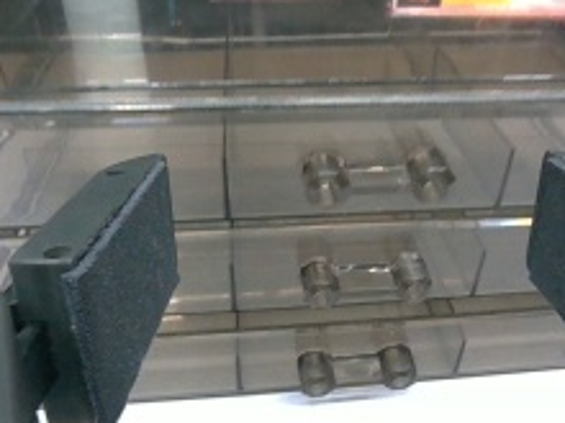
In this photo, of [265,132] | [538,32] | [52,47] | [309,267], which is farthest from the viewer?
[538,32]

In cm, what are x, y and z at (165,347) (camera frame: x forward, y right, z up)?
(16.4, -3.4, -4.0)

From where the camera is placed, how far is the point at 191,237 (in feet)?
0.467

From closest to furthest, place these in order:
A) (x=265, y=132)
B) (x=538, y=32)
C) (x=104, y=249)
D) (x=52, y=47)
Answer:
(x=104, y=249) → (x=265, y=132) → (x=52, y=47) → (x=538, y=32)

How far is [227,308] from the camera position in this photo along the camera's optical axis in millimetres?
157

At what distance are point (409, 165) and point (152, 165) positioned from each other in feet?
0.213

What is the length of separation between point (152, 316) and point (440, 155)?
78 mm

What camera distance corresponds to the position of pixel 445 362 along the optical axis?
0.584ft

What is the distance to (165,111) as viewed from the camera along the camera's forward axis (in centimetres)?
12.3

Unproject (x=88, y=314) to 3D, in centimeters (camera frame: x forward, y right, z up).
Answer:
(7.3, -2.5, -1.3)

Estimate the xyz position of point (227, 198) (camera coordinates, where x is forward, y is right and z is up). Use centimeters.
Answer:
(13.8, -1.3, 0.3)

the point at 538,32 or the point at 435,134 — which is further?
the point at 538,32

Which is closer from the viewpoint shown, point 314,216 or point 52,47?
point 314,216

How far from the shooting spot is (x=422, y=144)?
132mm

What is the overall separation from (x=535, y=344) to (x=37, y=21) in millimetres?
193

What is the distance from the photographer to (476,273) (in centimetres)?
15.6

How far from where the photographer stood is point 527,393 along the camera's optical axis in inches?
7.10

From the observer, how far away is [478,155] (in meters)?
0.135

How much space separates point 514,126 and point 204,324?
0.098m

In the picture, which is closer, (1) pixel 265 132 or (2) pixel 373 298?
(1) pixel 265 132

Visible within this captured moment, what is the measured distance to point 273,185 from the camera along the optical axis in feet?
0.445

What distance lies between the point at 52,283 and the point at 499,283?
5.05 inches

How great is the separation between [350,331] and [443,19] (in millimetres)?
127
